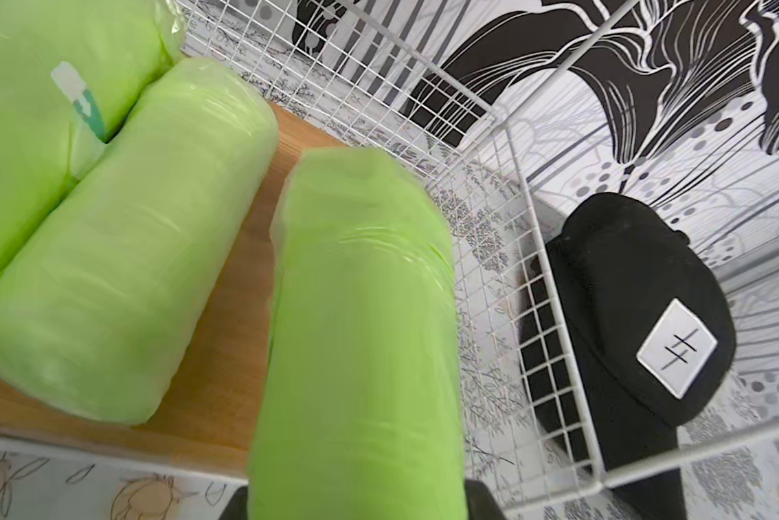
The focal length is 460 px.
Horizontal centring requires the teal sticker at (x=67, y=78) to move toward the right.
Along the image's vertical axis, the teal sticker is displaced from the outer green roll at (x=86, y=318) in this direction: up.
